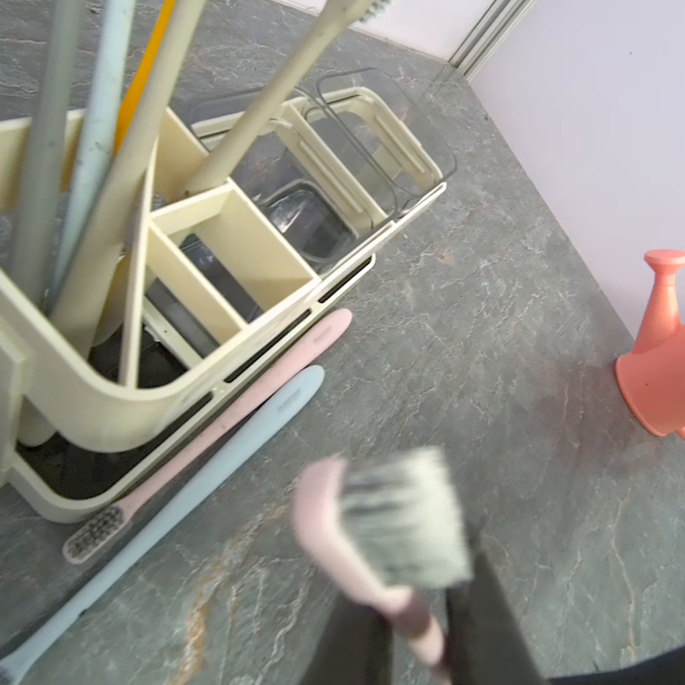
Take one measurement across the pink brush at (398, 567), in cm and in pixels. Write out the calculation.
Actual span ≈ 2.0 cm
Edges: (333, 581), (469, 552)
Span in pixels = √((469 - 333)² + (581 - 552)²) = 139 px
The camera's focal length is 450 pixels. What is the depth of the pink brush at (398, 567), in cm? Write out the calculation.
Distance = focal length × actual span / span in pixels = 450 × 2.0 / 139 = 6.5 cm
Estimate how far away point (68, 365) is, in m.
0.100
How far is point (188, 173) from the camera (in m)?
0.155
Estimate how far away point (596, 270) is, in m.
0.687
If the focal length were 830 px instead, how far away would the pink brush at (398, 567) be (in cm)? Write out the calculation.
Distance = focal length × actual span / span in pixels = 830 × 2.0 / 139 = 11.9 cm
